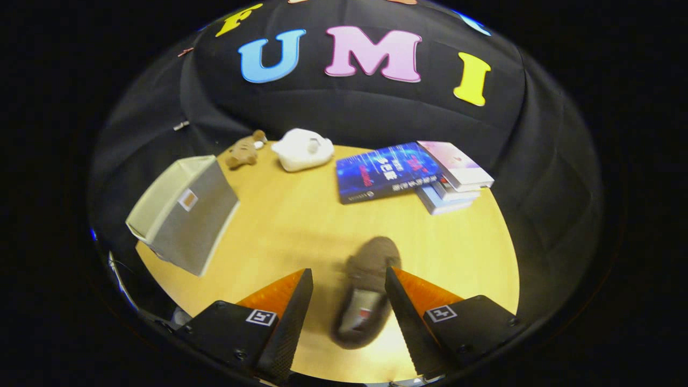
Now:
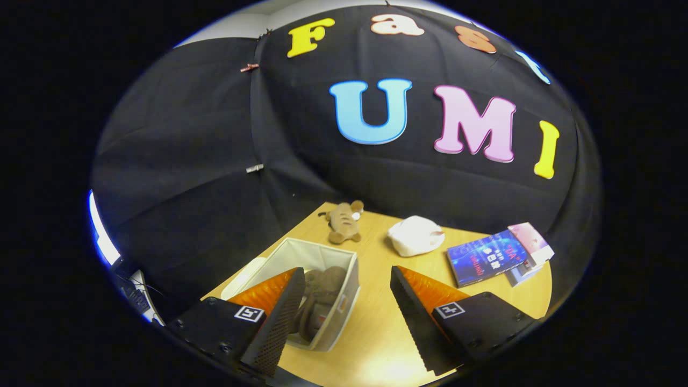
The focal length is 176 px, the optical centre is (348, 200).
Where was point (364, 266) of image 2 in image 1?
[252, 184]
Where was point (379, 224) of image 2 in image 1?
hidden
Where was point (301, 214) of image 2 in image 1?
hidden
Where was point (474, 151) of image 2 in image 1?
[369, 72]
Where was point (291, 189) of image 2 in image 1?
[214, 139]
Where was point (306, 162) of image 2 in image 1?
[222, 110]
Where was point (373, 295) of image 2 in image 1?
[251, 210]
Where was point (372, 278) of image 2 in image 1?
[254, 195]
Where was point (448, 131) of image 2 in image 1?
[338, 59]
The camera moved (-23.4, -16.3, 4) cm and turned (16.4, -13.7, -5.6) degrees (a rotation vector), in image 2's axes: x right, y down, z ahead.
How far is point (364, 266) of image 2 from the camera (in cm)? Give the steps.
Same point in image 1: (252, 184)
Lens distortion: too large to triangulate
Depth by eye ~ 52.5 cm
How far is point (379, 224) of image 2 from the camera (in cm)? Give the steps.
Same point in image 1: hidden, so can't triangulate
Depth by eye ~ 73.3 cm
